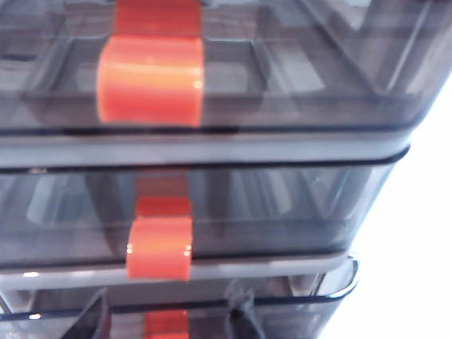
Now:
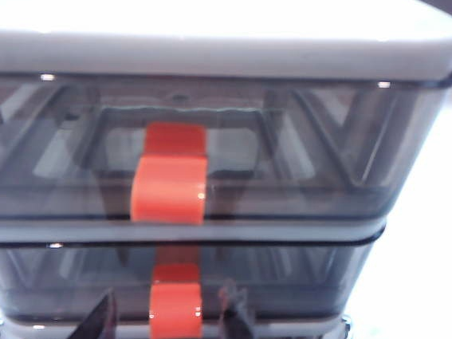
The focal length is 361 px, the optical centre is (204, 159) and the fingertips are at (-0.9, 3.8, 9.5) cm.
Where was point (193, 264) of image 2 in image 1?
[182, 197]
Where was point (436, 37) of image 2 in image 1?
out of view
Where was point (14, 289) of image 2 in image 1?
out of view
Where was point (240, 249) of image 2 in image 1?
[238, 173]
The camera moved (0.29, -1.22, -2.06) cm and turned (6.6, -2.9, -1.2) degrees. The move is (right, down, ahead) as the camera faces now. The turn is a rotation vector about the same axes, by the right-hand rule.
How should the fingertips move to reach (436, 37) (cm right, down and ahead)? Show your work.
In image 1: out of view, so can't triangulate
Depth by eye ≈ 8.6 cm
Right of the camera = (x - centre x) · depth / focal length = (436 - 204) · 8.6 / 361 = 5.5 cm
Down from the camera = (y - centre y) · depth / focal length = (37 - 159) · 8.6 / 361 = -2.9 cm
From the fingertips = (right, down, depth) - fingertips = (5.5, -2.9, 8.6) - (-0.9, 3.8, 9.5) = (6.4, -6.7, -0.9) cm
If I closed now, would that point be between the fingertips? no
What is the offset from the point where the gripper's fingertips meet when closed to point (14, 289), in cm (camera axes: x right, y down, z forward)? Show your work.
In image 1: out of view, so can't triangulate
Depth by eye ≈ 12.4 cm
Right of the camera = (x - centre x) · depth / focal length = (14 - 204) · 12.4 / 361 = -6.5 cm
Down from the camera = (y - centre y) · depth / focal length = (289 - 159) · 12.4 / 361 = 4.5 cm
From the fingertips = (right, down, depth) - fingertips = (-6.5, 4.5, 12.4) - (-0.9, 3.8, 9.5) = (-5.6, 0.7, 2.9) cm
If I closed now, would that point be between the fingertips? no
